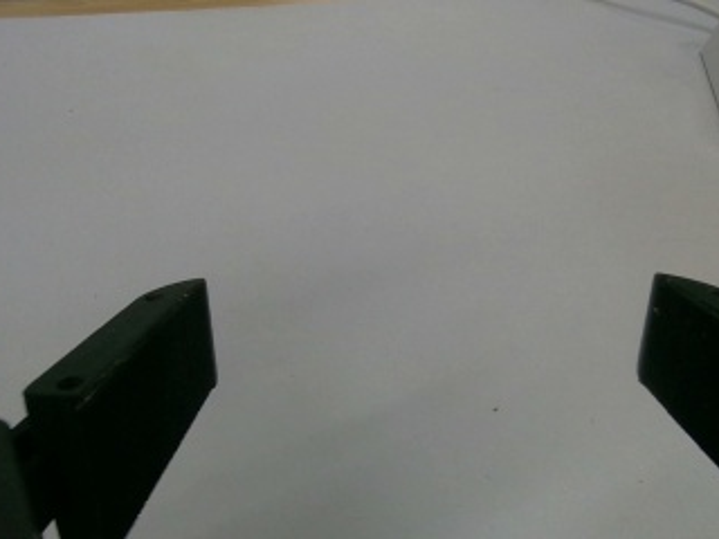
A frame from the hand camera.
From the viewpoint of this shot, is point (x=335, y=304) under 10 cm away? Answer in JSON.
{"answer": false}
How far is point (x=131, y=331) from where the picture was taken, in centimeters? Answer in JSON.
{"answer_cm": 7.2}
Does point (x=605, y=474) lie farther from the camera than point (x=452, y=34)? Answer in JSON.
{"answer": false}
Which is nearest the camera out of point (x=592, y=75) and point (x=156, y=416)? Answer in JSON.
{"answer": "point (x=156, y=416)"}
